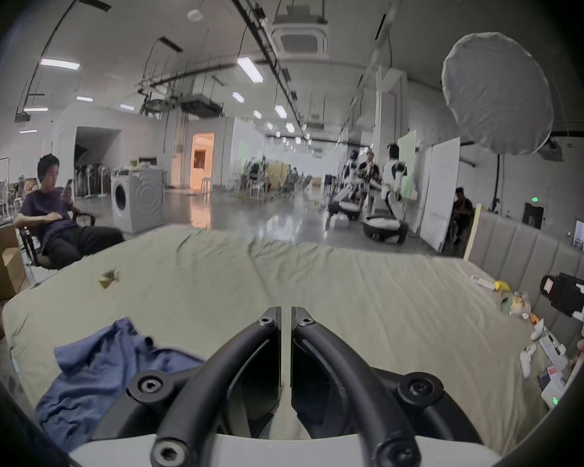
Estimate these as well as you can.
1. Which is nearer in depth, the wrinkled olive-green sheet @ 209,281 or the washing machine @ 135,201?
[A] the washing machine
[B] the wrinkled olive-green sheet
B
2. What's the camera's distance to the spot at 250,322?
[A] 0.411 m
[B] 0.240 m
A
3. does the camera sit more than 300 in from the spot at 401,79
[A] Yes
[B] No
B
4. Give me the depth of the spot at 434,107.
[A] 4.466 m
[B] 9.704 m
A
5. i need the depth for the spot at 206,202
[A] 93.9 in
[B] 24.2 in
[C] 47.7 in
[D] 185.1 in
D
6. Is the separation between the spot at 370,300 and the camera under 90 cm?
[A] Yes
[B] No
A
